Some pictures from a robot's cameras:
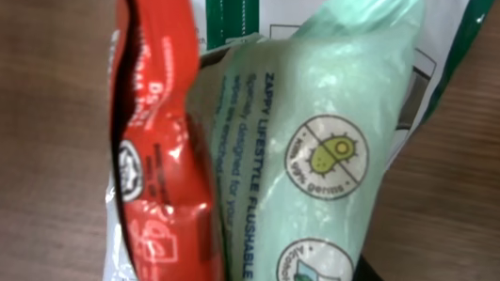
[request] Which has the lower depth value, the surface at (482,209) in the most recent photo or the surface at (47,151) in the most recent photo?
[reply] the surface at (482,209) in the most recent photo
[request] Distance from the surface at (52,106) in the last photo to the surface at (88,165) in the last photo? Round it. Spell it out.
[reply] three centimetres
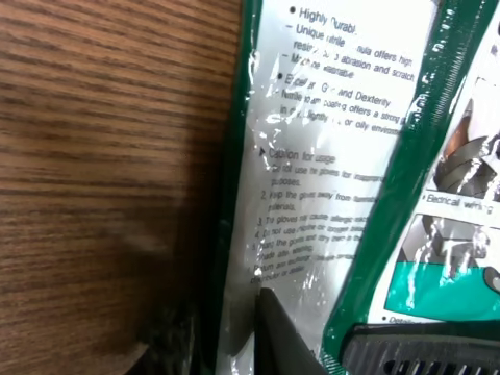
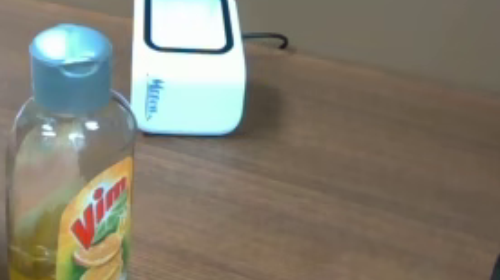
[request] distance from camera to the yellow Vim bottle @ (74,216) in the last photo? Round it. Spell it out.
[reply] twenty-four centimetres
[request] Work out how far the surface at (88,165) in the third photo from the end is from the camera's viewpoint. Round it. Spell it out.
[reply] sixteen centimetres
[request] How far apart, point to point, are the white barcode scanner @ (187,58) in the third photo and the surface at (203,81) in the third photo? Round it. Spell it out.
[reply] two centimetres
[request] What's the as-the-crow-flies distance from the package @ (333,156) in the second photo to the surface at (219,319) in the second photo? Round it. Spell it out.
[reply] six centimetres
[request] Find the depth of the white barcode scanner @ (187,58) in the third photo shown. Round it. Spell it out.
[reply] forty-five centimetres
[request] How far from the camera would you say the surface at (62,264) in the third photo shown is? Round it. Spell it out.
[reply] twenty-five centimetres
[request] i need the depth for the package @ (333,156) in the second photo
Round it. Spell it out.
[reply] ten centimetres
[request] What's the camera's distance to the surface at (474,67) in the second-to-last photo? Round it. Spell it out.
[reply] twelve centimetres
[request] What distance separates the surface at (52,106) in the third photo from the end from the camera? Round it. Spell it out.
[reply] fifteen centimetres
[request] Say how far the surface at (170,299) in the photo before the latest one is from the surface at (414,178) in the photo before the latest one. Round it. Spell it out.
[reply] nine centimetres
